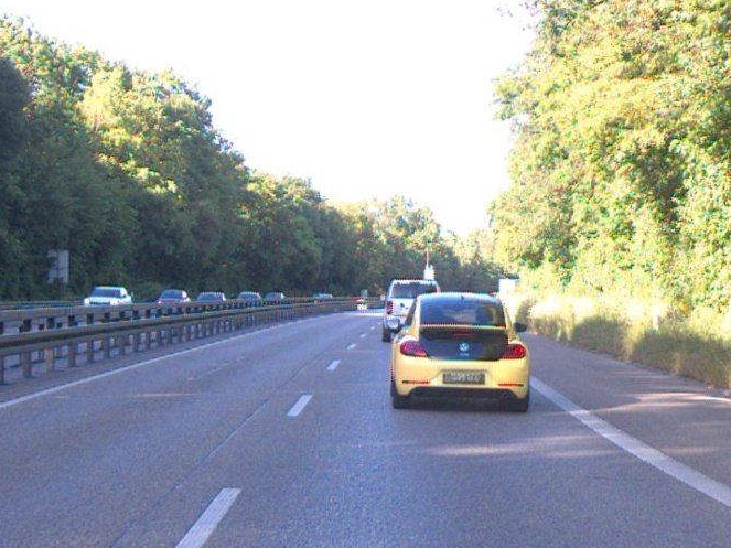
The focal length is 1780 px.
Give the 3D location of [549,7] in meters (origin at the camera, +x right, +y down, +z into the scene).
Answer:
(3.25, -4.47, 31.25)

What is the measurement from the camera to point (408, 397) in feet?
72.3

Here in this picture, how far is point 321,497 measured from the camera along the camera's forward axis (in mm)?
13125

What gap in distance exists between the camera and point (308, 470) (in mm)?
14975

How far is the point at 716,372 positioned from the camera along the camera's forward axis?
1226 inches

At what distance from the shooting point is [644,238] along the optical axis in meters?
57.3

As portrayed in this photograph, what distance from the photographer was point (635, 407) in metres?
23.9

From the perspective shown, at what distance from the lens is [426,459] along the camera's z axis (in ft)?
52.7

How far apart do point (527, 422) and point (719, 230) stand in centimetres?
2731

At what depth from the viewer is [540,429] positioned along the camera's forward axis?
1981 cm

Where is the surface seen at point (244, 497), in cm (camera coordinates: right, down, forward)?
(-88, 156, 1308)

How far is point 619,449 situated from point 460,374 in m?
4.45

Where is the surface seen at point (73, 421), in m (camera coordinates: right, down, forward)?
(-3.16, 1.52, 19.44)

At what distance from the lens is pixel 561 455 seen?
54.6 feet
